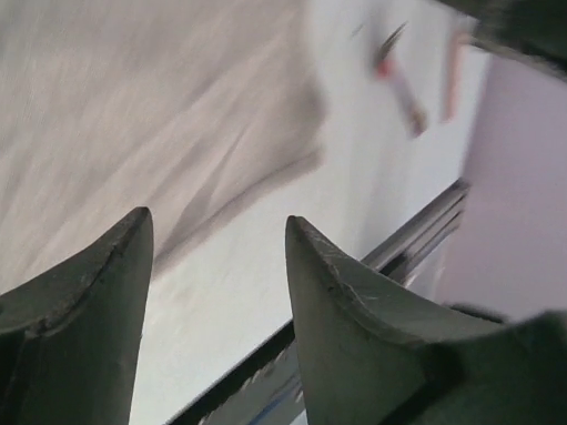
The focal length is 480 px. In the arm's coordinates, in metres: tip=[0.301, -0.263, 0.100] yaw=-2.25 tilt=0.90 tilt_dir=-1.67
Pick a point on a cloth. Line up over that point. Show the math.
Cloth: at (43, 52)
Spot straight below the gripper: (63, 148)
Error right in the image ~ -0.003 m
Error up in the image ~ 0.042 m
Image right, in the arm's axes = (cos(yaw), sin(yaw)) = (cos(-2.25), sin(-2.25)) = (-0.628, -0.778)
Image up, in the arm's axes = (-sin(yaw), cos(yaw)) = (0.778, -0.628)
Move = error right * image right + error up * image up = -0.003 * (-0.628, -0.778) + 0.042 * (0.778, -0.628) = (0.035, -0.024) m
New position = tip + move = (0.301, -0.263) + (0.035, -0.024) = (0.336, -0.287) m
Length of the move = sqrt(0.035**2 + (-0.024)**2) = 0.042 m
Already lined up (within 0.02 m)? 0.042 >= 0.02, so no
